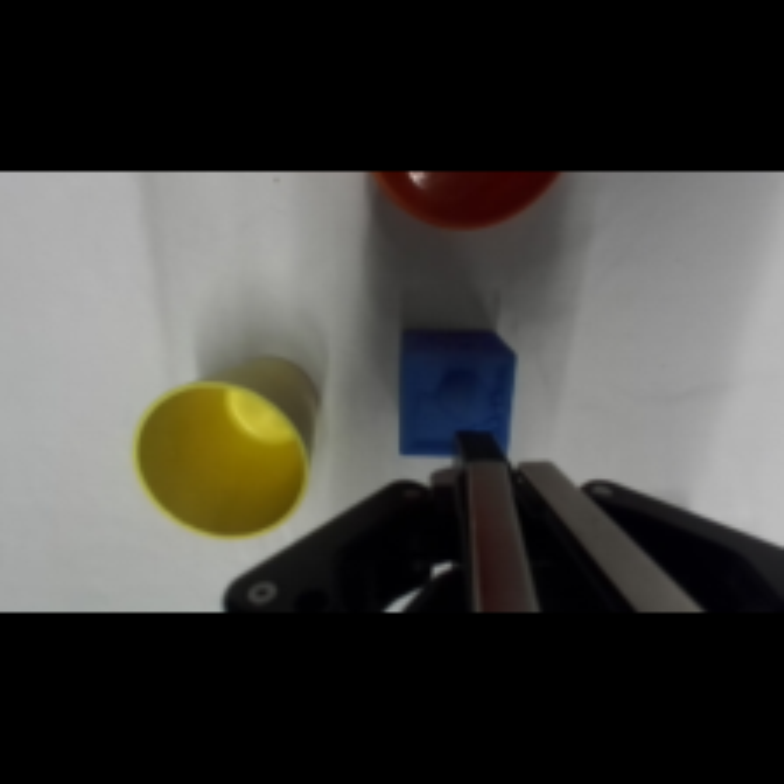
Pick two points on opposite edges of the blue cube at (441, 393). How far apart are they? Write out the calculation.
Real span ≈ 5.7 cm
Edges: (400, 393), (512, 393)
Apparent span = 512 - 400 = 112 px
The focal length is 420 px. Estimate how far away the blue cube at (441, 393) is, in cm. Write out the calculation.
Depth = focal length · real span / apparent span = 420 · 5.7 / 112 = 21.4 cm
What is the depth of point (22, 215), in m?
0.237
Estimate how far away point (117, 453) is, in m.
0.283
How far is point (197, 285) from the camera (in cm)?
24.8
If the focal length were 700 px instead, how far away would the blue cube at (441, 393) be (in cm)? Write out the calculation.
Depth = focal length · real span / apparent span = 700 · 5.7 / 112 = 35.6 cm
